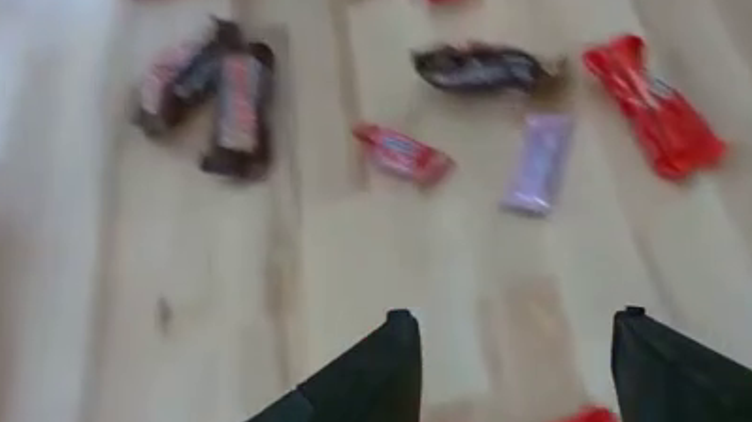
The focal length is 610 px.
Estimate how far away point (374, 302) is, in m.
0.316
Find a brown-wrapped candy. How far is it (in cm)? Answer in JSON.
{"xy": [477, 66], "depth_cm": 34.6}
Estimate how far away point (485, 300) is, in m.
0.304
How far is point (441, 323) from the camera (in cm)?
30.3
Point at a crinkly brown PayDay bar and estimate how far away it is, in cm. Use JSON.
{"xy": [238, 155], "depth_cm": 35.9}
